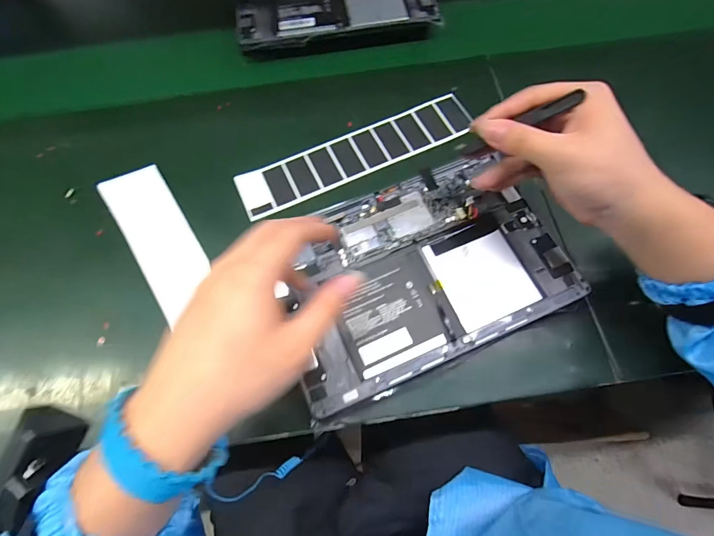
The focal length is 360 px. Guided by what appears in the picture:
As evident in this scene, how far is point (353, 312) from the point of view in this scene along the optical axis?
31.0cm

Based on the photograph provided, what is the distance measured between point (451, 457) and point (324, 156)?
1.247ft

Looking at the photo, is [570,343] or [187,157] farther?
[187,157]

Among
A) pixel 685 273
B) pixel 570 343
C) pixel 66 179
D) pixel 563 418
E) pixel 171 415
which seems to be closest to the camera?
pixel 171 415

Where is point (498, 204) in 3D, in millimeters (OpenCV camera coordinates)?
(134, -60, 344)

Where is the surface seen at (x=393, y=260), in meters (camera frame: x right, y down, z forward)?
(0.033, -0.007, 0.330)

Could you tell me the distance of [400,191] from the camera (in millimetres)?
352

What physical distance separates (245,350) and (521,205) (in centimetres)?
28.2

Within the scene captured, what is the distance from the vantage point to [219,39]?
534mm

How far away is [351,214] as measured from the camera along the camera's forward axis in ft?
1.135

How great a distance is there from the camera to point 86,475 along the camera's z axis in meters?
0.189

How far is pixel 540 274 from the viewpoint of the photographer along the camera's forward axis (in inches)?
12.63

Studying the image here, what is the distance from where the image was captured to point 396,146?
15.93 inches

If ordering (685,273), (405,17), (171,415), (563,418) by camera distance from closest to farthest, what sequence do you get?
(171,415) → (685,273) → (405,17) → (563,418)

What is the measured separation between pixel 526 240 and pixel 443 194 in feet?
0.284

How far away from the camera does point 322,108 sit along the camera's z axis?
0.463 m

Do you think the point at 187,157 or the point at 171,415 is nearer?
the point at 171,415

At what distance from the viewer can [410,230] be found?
339 mm

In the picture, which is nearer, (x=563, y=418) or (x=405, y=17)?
(x=405, y=17)

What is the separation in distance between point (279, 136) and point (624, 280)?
0.412 meters

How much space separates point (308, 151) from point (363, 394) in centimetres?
26.4

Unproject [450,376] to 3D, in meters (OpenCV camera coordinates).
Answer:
(0.083, 0.097, 0.325)

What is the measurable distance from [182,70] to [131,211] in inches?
11.16
